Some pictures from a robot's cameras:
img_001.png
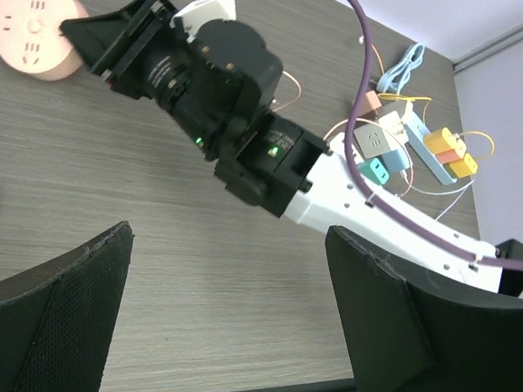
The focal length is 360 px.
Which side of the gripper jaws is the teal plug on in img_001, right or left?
right
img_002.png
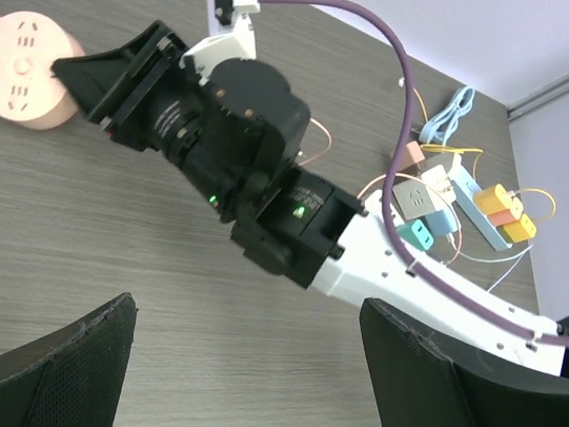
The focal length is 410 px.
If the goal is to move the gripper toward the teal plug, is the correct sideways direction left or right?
right
